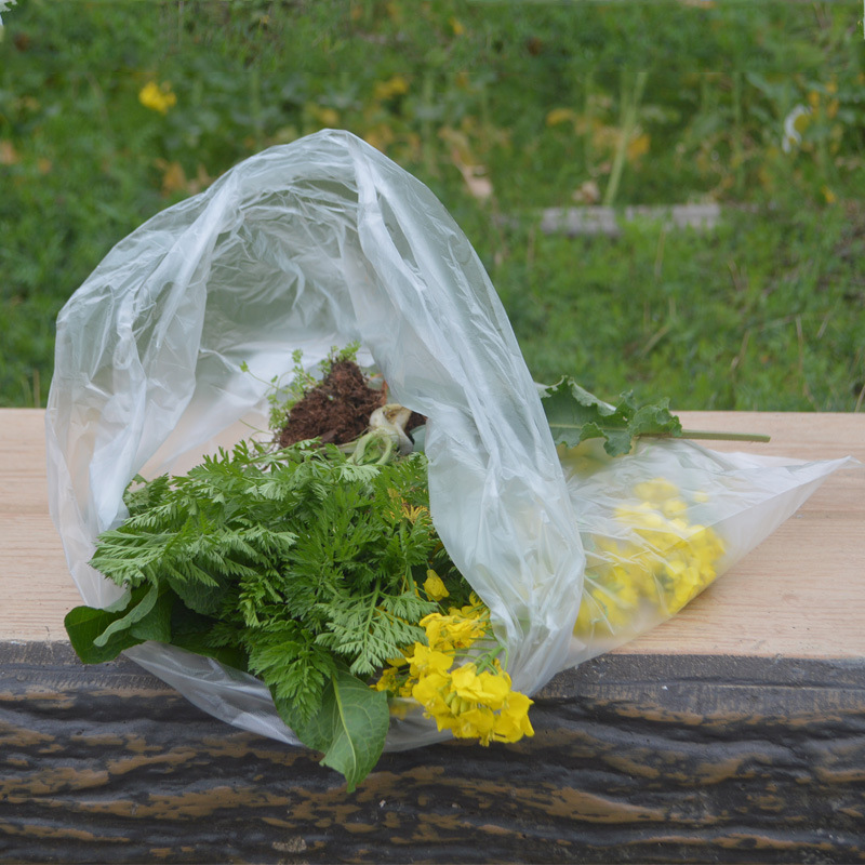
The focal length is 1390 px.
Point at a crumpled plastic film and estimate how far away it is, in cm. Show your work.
Pixel: (435, 362)
Endpoints: (89, 281), (721, 568)
Size in pixels = sqrt((721 - 89)^2 + (568 - 281)^2) = 694 px
Physical size ≈ 28.2 cm
Depth = focal length * physical size / size in pixels = 1390 * 28.2 / 694 = 56.5 cm
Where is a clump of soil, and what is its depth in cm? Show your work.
Pixel: (336, 409)
Endpoints: (276, 436), (386, 391)
Size in pixels = sqrt((386 - 276)^2 + (436 - 391)^2) = 119 px
Physical size ≈ 5.3 cm
Depth = focal length * physical size / size in pixels = 1390 * 5.3 / 119 = 61.9 cm
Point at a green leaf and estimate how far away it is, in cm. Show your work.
Pixel: (603, 417)
Endpoints: (544, 410), (681, 429)
Size in pixels = sqrt((681 - 544)^2 + (429 - 410)^2) = 138 px
Physical size ≈ 6.0 cm
Depth = focal length * physical size / size in pixels = 1390 * 6.0 / 138 = 60.4 cm
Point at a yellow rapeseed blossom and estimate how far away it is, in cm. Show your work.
Pixel: (648, 562)
Endpoints: (587, 640), (702, 493)
Size in pixels = sqrt((702 - 587)^2 + (640 - 493)^2) = 187 px
Physical size ≈ 7.3 cm
Depth = focal length * physical size / size in pixels = 1390 * 7.3 / 187 = 54.3 cm
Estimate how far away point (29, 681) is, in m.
0.53
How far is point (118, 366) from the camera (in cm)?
57.0
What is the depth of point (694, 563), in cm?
54.6
